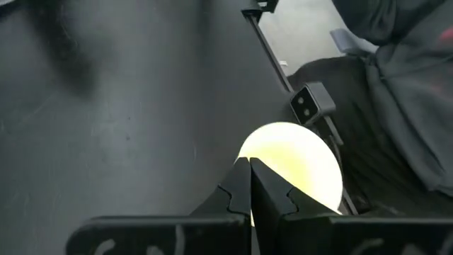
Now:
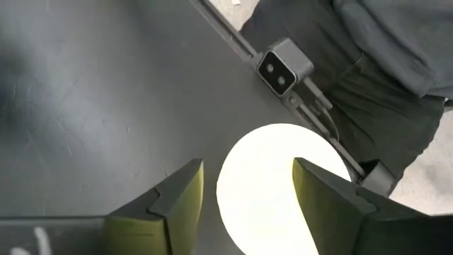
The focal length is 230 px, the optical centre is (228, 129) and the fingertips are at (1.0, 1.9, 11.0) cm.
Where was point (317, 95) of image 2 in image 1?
[332, 131]
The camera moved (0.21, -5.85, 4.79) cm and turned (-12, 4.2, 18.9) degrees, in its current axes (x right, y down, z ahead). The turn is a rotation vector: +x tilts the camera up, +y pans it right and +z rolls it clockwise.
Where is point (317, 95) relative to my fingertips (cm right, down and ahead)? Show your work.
In image 1: (332, 131)
Lens distortion: small
Without the rotation = (332, 131) rotated by (12, -4.2, -18.9) degrees = (303, 52)
Parallax in y = 52 - 95 = -43 px
Pixels from centre = 52 - 129 = -77 px
Depth = (focal length * move down - pixels from centre * move ahead) / parallax = (230 * (-5.85) - (-77) * 4.79) / (-43) = (-1345.5 - (-368.83)) / (-43) = -976.67 / (-43) = 22.7 cm
Right of the camera: about 8.9 cm
Down from the camera: about -3.5 cm
From the fingertips = (right, down, depth) - fingertips = (8.9, -3.5, 22.7) - (1.0, 1.9, 11.0) = (7.9, -5.4, 11.7) cm
Between the fingers? no
